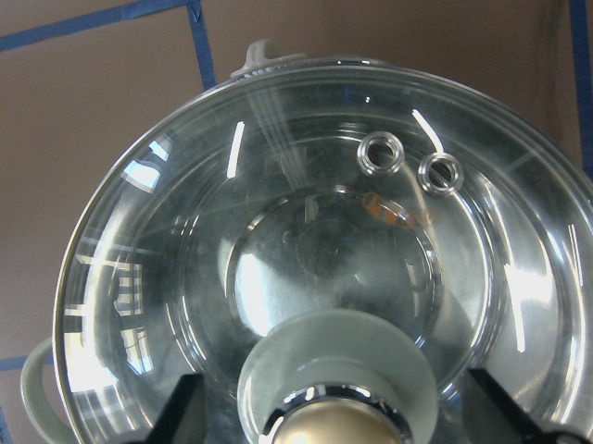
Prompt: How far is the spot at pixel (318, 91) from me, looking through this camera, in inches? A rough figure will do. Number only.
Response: 7

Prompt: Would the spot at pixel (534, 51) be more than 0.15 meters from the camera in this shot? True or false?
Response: true

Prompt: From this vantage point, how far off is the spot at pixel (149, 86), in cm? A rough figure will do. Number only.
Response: 30

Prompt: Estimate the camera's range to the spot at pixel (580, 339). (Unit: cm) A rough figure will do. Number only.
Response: 18

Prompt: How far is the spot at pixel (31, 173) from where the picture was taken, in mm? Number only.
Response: 316

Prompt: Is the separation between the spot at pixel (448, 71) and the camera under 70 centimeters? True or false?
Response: true

